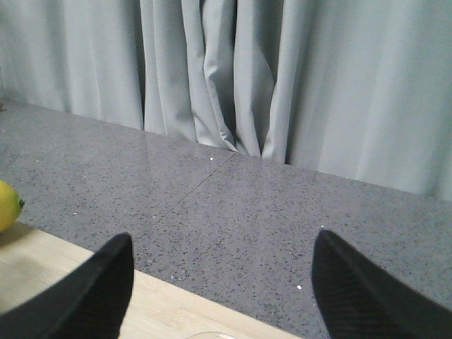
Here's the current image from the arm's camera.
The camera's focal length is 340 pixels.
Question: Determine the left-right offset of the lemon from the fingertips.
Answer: 0.201 m to the left

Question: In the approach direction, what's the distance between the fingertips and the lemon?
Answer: 0.196 m

